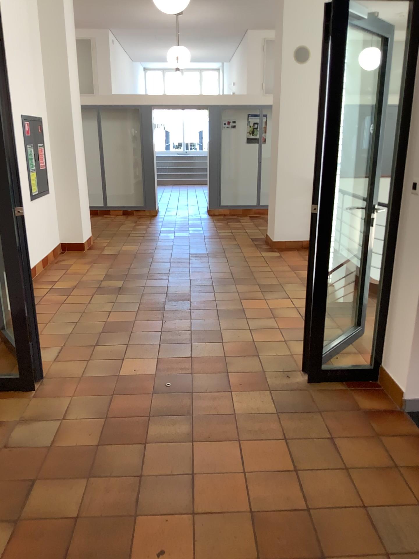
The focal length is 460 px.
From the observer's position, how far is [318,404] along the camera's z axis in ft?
9.30

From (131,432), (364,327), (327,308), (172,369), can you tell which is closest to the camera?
(131,432)

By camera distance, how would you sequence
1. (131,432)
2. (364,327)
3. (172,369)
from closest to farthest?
(131,432) < (172,369) < (364,327)

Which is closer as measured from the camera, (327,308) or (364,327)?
(364,327)

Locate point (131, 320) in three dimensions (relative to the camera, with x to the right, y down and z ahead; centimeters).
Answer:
(-69, 42, 413)

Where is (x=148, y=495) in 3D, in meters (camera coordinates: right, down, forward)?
(-0.28, 1.02, 2.12)

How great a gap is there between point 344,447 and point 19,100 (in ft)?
13.4

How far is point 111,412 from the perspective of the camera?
2.76 meters

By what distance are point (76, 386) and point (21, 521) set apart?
1.12 meters

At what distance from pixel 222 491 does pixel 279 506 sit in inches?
10.4

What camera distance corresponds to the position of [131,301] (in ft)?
15.1

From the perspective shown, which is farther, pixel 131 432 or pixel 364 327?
pixel 364 327

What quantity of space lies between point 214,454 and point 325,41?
2.34 m

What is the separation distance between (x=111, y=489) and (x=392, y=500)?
1288 millimetres

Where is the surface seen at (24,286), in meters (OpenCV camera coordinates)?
(-1.12, 0.08, 2.81)

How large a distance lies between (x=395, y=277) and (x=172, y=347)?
5.69ft

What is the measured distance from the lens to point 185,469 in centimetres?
229

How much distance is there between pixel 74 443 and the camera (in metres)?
2.48

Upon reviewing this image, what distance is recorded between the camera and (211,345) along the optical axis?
12.0 feet

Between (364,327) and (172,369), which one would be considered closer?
(172,369)

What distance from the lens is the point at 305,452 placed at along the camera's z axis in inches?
94.8

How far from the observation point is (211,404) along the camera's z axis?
9.37 feet

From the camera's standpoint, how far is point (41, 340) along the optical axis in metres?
3.74
